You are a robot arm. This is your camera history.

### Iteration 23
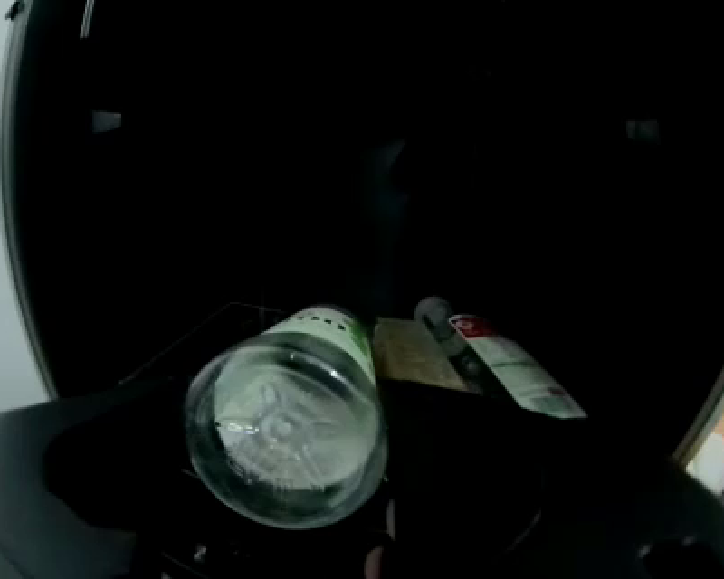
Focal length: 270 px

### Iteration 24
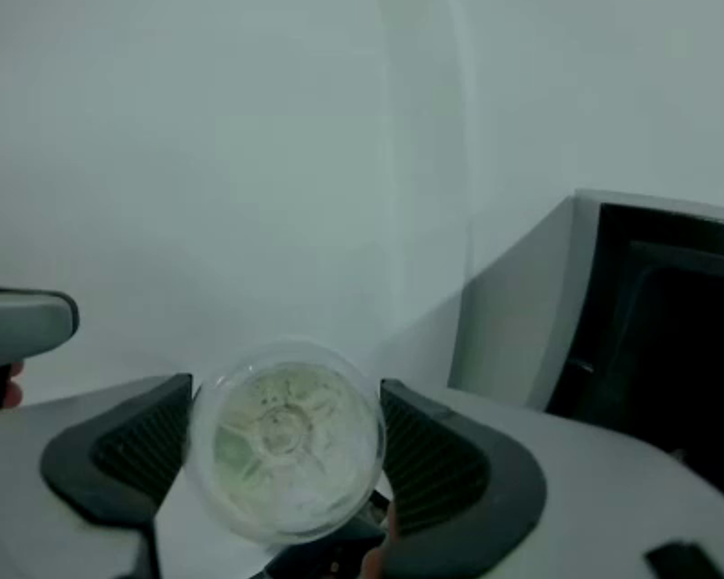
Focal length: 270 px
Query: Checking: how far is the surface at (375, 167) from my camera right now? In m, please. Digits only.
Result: 0.494
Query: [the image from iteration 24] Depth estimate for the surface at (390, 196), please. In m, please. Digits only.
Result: 0.547
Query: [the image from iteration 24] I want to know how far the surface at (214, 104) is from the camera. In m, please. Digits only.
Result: 0.246
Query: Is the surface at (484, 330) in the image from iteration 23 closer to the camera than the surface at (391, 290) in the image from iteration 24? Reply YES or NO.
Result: YES
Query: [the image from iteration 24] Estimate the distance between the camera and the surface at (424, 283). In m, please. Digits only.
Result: 0.579
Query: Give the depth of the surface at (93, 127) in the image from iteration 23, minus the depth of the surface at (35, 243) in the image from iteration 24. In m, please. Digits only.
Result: -0.040
